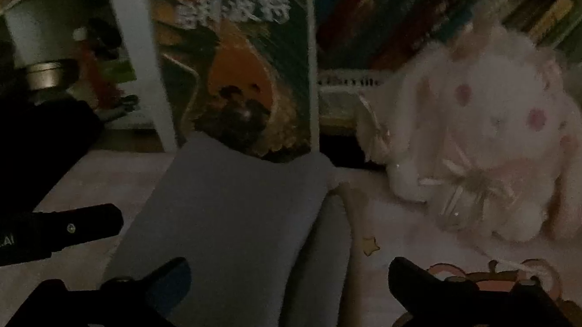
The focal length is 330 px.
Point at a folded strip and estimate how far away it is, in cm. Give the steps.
Position in the image: (320, 276)
Opposite edges: (292, 269), (345, 278)
Apparent size = √((345 - 292)² + (278 - 269)²) = 54 px
Actual size ≈ 3.4 cm
Distance = focal length × actual size / apparent size = 330 × 3.4 / 54 = 20.8 cm
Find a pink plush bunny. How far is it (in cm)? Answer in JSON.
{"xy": [495, 137], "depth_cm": 21.1}
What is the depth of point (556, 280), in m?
0.206
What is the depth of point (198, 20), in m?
0.278
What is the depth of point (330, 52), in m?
0.345
